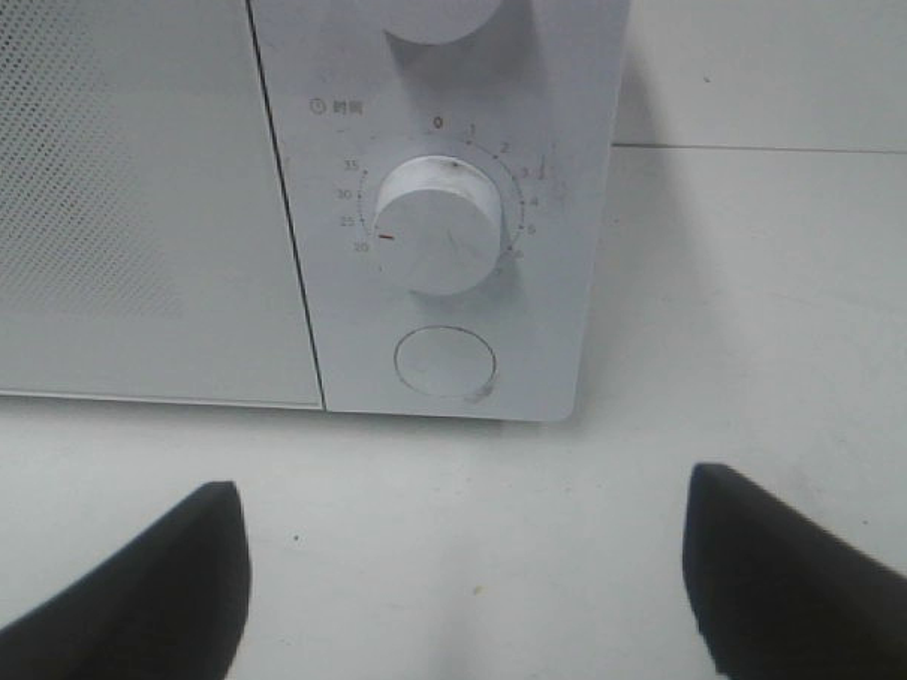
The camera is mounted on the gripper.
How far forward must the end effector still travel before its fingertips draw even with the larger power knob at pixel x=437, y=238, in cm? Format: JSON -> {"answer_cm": 10.1}
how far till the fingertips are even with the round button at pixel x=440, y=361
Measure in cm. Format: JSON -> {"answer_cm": 13.8}
